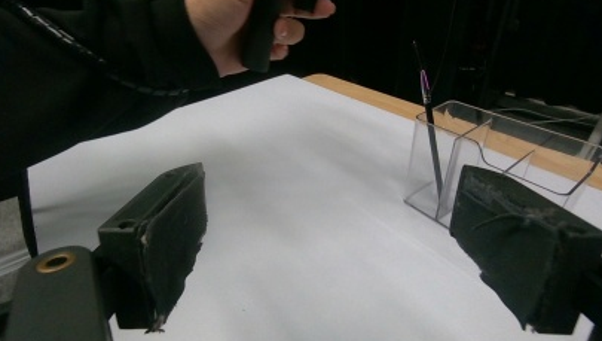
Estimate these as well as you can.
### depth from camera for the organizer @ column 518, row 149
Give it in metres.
About 0.286 m.

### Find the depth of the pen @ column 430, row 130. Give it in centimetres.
Looks like 29.0 cm.

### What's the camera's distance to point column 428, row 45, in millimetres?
Somewhere near 1464 mm.

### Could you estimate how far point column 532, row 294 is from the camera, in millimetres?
Roughly 66 mm.

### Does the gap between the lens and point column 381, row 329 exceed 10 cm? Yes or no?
Yes.

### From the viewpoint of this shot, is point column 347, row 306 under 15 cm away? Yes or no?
No.

